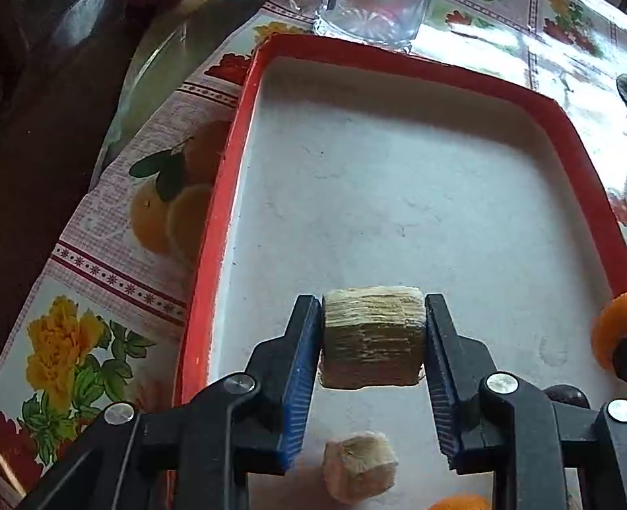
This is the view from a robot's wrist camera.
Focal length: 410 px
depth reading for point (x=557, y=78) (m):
0.306
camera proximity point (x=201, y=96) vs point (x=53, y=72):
point (x=201, y=96)
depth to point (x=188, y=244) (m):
0.172
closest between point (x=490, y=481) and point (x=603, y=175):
point (x=490, y=481)
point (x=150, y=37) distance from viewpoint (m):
0.289
